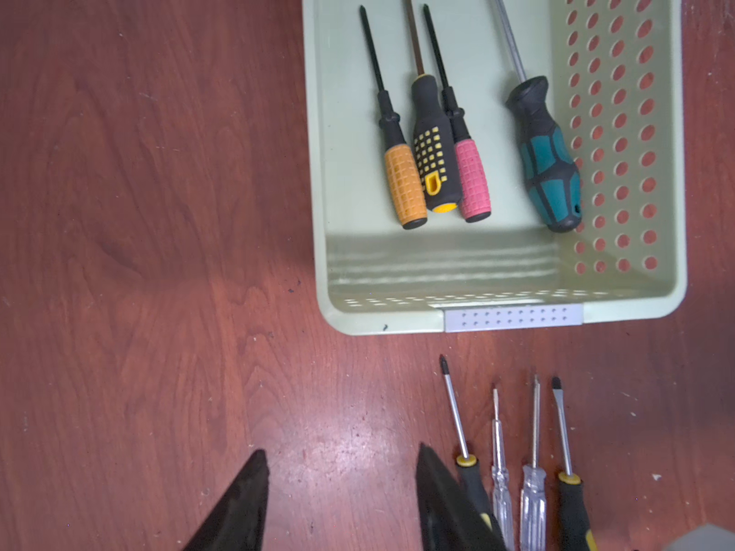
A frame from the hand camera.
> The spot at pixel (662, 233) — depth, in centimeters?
I'd estimate 19.9 cm.
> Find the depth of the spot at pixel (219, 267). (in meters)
Somewhere near 0.224 m.
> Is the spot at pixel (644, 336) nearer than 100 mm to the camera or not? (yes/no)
no
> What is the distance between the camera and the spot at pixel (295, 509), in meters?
Somewhere near 0.228 m.
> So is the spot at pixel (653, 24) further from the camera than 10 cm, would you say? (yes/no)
yes
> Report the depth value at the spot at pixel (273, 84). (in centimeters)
Maybe 23.5 cm.
